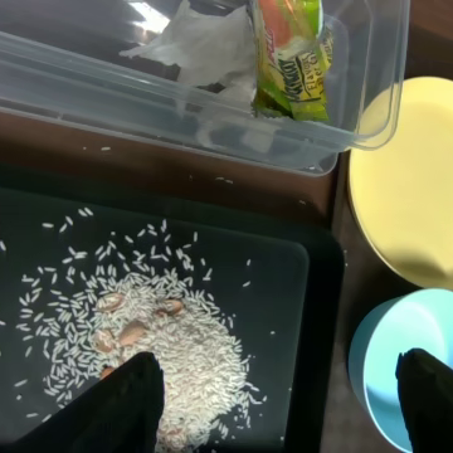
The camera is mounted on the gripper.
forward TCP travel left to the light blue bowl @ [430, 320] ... 19.7 centimeters
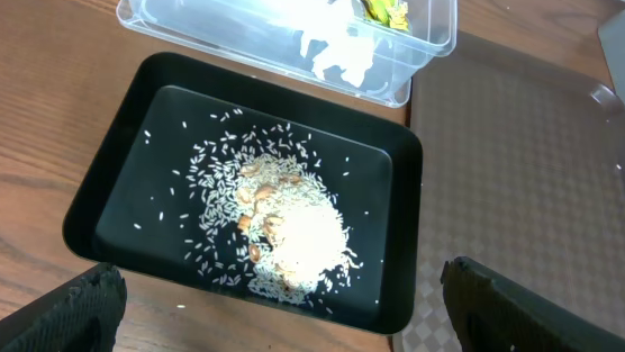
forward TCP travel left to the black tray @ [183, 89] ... 27.8 centimeters
